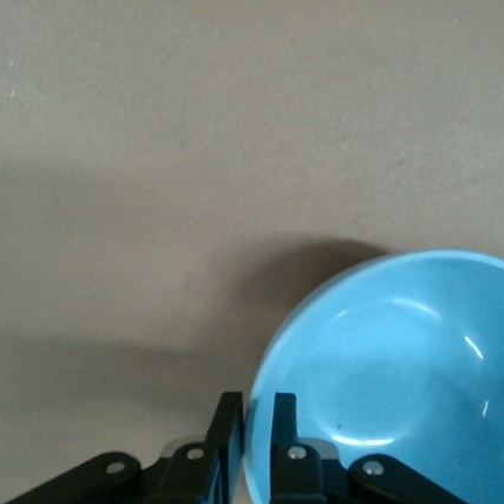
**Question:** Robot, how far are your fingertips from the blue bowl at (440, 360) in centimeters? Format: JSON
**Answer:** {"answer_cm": 8.5}

